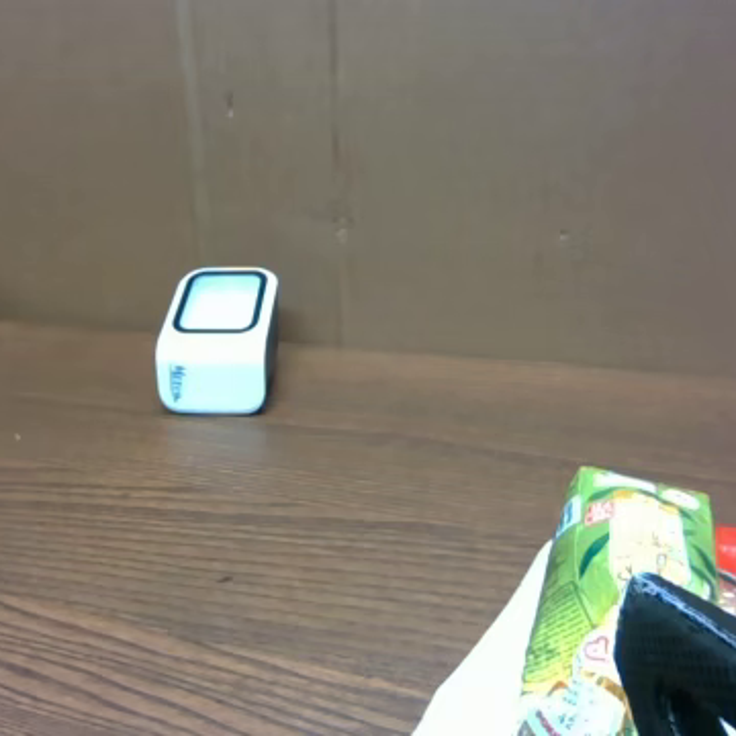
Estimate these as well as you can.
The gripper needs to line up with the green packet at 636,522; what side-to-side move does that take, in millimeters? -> right: 135
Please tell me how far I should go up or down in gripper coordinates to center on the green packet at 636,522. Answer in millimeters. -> down: 93
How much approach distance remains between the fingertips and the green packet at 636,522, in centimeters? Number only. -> 14.0
